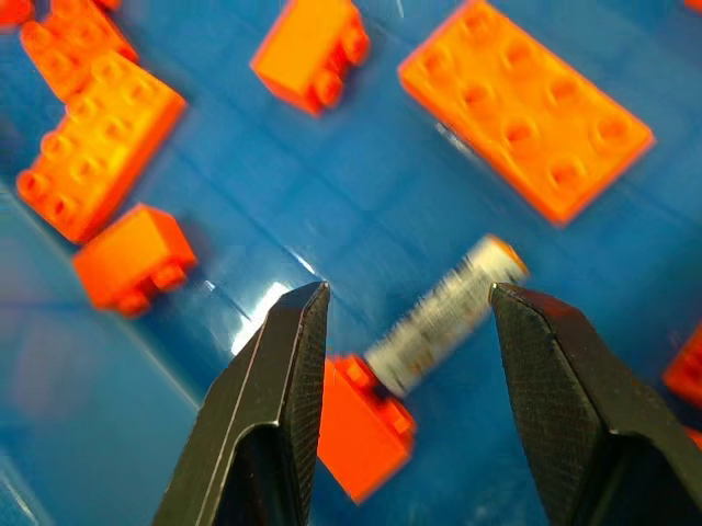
- how much farther pixel (77, 91) is than the orange brick at (362, 423): 2 in
- how much farther pixel (149, 123) is than pixel (608, 16): 1 in
- how much farther pixel (33, 73) is than pixel (475, 332): 2 in
- pixel (201, 369) distance from lens: 6 in
